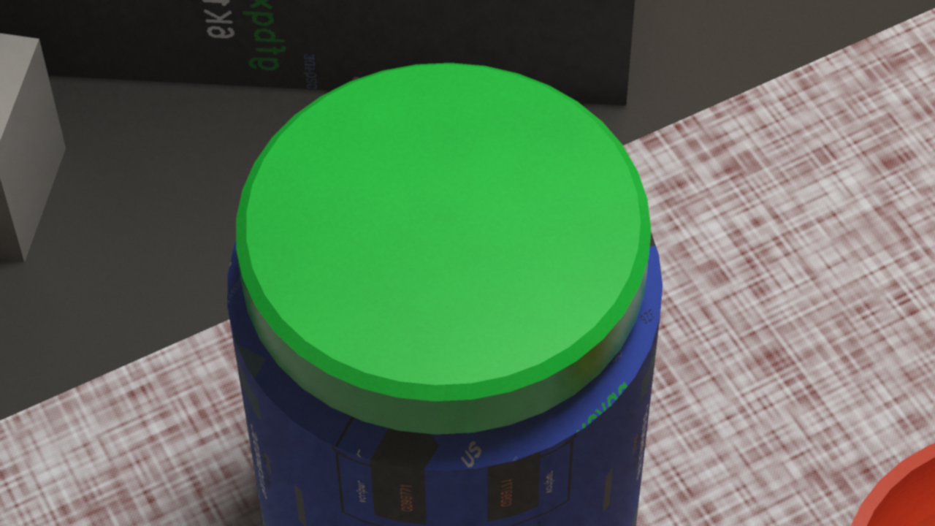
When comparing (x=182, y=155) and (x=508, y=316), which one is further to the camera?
(x=182, y=155)

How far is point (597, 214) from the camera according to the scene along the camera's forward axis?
0.408 m

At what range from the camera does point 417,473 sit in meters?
0.403

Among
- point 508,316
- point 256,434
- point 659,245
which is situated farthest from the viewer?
point 659,245

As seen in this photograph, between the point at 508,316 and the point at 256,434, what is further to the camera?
the point at 256,434

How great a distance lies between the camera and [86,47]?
0.567 m

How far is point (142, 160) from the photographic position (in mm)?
563

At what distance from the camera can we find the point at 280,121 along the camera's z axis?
56.9cm

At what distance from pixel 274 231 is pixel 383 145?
27 millimetres

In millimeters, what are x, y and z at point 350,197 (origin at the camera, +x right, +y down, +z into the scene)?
(-21, -12, 410)

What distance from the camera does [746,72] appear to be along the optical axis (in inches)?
22.73

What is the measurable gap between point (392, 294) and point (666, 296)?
0.151 m

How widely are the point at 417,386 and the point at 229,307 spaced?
4.9cm

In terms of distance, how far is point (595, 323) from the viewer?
39.5 cm

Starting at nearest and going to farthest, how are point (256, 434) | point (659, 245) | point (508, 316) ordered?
1. point (508, 316)
2. point (256, 434)
3. point (659, 245)

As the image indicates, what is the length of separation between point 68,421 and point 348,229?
138 mm

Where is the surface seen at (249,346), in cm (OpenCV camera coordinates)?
(-3.9, 1.5, 41.4)

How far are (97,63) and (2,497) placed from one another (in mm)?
120

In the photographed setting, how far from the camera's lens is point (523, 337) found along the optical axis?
0.393 m

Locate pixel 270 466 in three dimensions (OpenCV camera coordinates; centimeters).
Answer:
(-3.7, 3.9, 43.6)

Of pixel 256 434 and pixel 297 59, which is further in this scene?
pixel 297 59

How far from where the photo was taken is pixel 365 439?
15.83 inches
